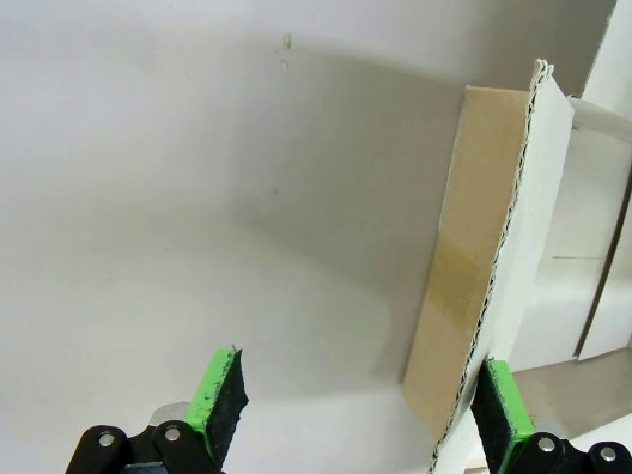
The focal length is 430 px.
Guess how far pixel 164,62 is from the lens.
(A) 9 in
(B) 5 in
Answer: A
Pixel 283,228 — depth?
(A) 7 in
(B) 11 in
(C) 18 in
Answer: B
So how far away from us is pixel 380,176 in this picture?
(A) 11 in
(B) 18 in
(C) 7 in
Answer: A
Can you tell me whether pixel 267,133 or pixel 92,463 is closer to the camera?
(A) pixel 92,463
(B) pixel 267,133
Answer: A
